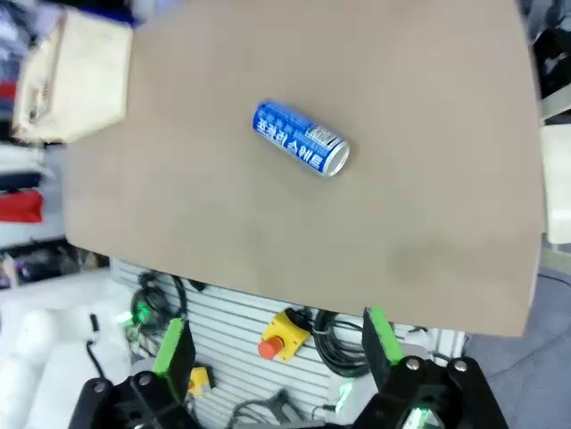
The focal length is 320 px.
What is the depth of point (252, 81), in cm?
47.7
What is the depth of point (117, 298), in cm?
89.1
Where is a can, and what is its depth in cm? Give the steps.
Position in the image: (282, 125)
Edges: (256, 109), (343, 164)
Size in the image = sqrt((343 - 256)**2 + (164 - 109)**2) = 103 px
True size ~ 14.0 cm
Depth = focal length * true size / size in the image = 320 * 14.0 / 103 = 43.5 cm
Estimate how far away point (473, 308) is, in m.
0.341
